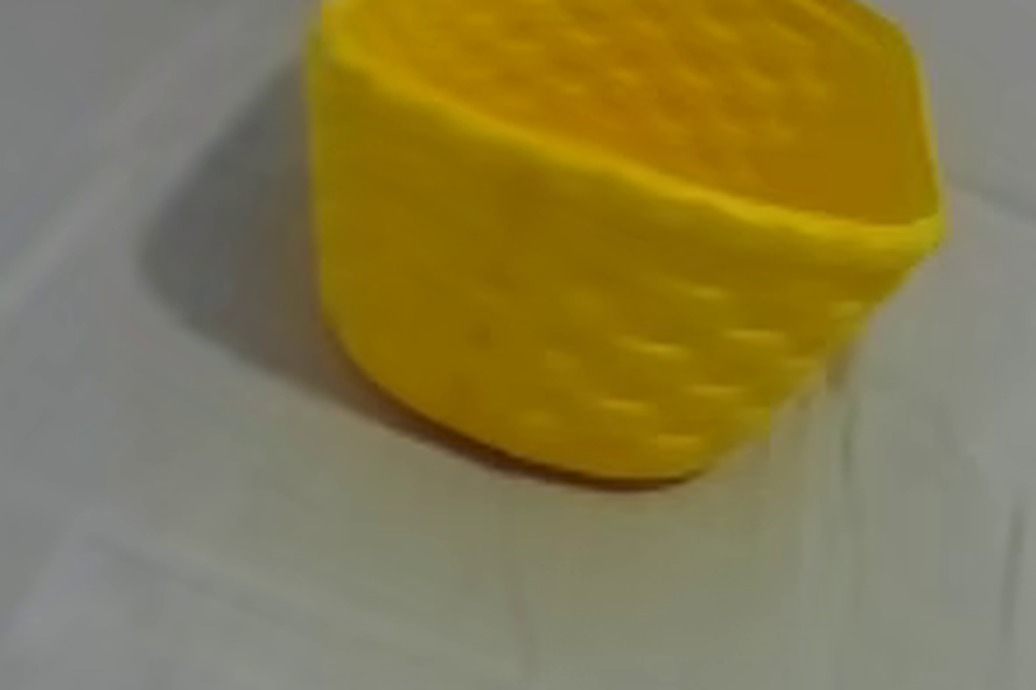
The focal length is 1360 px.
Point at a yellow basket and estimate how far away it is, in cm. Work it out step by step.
Pixel: (582, 330)
Opposite edges: (306, 54), (873, 312)
Apparent size = √((873 - 306)² + (312 - 54)²) = 623 px
Actual size ≈ 18.0 cm
Depth = focal length · actual size / apparent size = 1360 · 18.0 / 623 = 39.3 cm
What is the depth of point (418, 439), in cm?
43.3
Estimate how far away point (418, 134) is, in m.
0.346
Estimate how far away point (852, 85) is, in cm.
49.5
